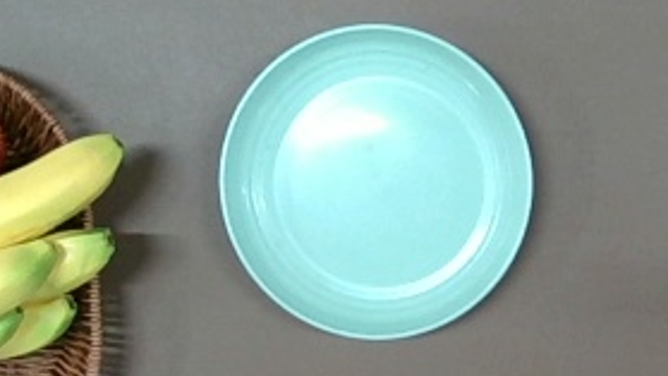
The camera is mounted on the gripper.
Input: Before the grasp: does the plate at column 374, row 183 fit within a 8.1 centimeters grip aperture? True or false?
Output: false
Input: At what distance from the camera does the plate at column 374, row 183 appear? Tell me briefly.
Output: Roughly 60.5 centimeters.
